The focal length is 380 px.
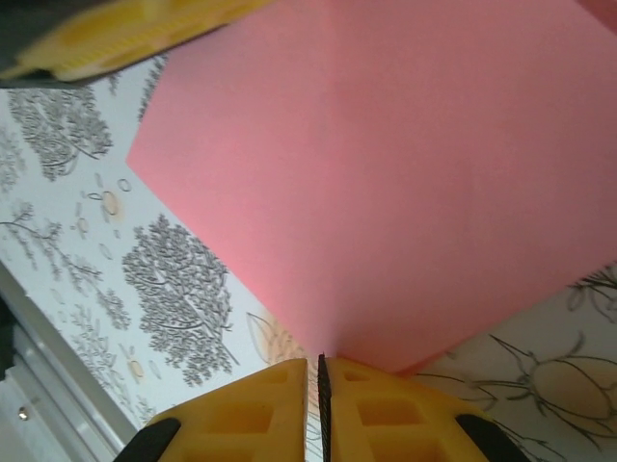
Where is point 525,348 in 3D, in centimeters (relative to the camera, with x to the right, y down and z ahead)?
(4.1, 2.3, 7.1)

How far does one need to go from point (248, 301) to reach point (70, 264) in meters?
0.109

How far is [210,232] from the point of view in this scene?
111 mm

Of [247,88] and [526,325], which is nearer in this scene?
[526,325]

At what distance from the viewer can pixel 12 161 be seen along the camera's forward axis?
0.178 metres

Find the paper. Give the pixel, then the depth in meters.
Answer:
(405, 173), 0.075 meters

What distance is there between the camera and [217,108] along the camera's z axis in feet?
0.319

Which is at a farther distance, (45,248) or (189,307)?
(45,248)

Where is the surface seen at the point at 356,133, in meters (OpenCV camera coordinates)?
(0.009, -0.020, 0.078)

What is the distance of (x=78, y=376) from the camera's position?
0.655ft

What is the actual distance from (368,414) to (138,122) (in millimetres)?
106

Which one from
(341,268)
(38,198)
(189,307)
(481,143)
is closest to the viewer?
(481,143)

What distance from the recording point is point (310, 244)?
9.2cm

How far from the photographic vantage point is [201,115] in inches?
3.99

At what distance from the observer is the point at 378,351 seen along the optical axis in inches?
3.50

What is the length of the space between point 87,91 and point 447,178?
4.94 inches

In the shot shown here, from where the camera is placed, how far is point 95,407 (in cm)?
19.6
